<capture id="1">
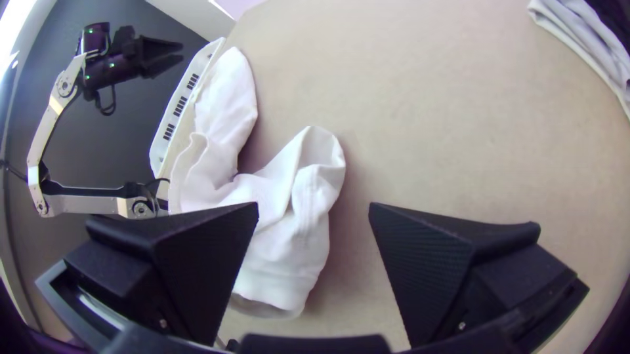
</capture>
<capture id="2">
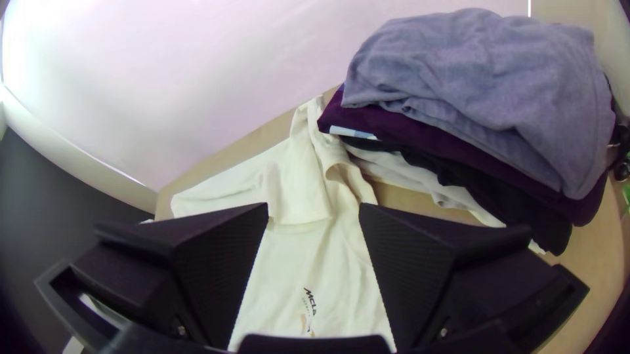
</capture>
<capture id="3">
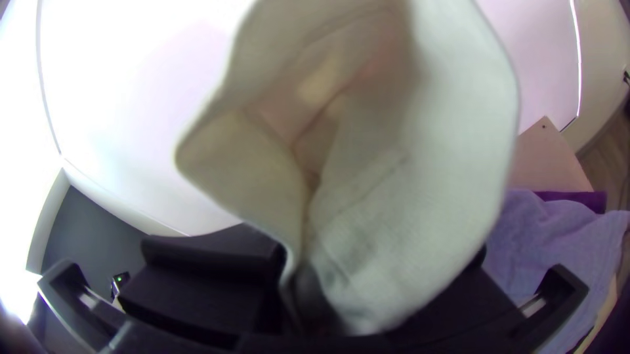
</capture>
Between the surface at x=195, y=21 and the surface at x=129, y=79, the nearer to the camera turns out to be the surface at x=195, y=21.
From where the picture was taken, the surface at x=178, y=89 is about 16.5 inches away.
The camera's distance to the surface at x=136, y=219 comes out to 42.7 inches.
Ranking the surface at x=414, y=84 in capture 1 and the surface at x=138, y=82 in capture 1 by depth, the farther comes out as the surface at x=138, y=82 in capture 1.
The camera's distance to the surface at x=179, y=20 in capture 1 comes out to 46.5 inches.
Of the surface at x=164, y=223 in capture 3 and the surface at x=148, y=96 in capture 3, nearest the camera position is the surface at x=148, y=96 in capture 3.
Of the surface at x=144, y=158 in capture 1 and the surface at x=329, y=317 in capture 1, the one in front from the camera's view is the surface at x=329, y=317 in capture 1.
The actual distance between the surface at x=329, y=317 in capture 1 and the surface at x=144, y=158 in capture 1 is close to 59.7 inches.
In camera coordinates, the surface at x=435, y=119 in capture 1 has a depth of 7.1 inches.
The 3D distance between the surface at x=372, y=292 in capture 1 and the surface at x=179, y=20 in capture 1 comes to 69.7 inches.
